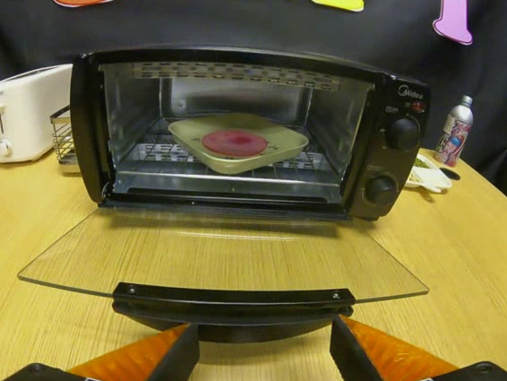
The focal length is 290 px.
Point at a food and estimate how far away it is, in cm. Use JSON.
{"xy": [226, 142], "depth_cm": 31.8}
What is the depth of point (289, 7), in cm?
47.8
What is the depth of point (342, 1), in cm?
47.2
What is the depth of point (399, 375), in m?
0.082
